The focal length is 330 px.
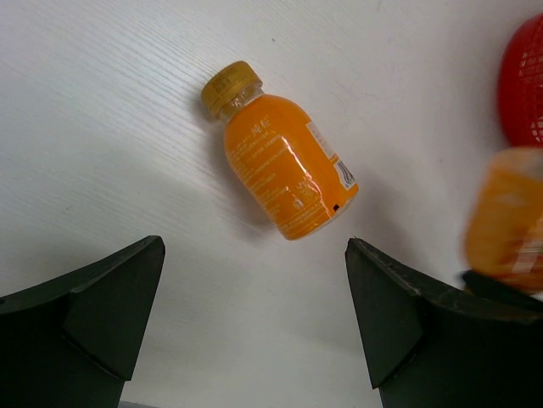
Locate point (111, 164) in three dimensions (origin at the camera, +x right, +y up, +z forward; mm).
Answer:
(-101, 28, 219)

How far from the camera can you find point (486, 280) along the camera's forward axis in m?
0.21

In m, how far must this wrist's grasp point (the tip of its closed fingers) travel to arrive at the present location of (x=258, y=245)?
0.12

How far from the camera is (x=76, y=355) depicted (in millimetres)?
85

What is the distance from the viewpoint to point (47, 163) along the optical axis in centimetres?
20.5

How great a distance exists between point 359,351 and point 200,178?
23.2 cm

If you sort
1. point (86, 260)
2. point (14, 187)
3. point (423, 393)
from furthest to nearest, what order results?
1. point (86, 260)
2. point (14, 187)
3. point (423, 393)

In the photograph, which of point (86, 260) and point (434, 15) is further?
point (434, 15)

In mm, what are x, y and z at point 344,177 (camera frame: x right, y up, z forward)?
(52, 19, 216)

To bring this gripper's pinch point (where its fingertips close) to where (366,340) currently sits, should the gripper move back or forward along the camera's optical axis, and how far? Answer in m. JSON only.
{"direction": "back", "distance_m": 0.030}

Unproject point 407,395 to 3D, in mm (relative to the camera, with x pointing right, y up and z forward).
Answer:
(37, -49, 86)

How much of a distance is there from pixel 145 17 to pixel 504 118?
373 millimetres

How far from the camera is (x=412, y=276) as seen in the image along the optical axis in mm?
97

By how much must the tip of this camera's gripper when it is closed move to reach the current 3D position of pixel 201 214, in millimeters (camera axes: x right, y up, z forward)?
(-42, 11, 98)

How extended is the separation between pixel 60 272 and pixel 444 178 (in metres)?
0.35

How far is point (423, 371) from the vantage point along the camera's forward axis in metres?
0.08

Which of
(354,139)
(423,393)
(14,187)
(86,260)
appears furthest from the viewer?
(354,139)

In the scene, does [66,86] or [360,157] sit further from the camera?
[360,157]

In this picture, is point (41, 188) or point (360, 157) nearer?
point (41, 188)

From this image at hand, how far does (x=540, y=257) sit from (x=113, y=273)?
0.22 metres

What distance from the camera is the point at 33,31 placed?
193mm

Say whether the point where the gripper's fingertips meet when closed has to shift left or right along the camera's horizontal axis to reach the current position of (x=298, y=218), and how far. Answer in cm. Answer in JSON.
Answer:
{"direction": "right", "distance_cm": 2.6}

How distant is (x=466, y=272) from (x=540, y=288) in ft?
0.14

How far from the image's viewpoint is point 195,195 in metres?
0.24

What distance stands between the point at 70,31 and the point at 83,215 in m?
0.11

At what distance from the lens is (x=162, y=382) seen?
0.25m

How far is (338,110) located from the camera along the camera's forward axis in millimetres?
283
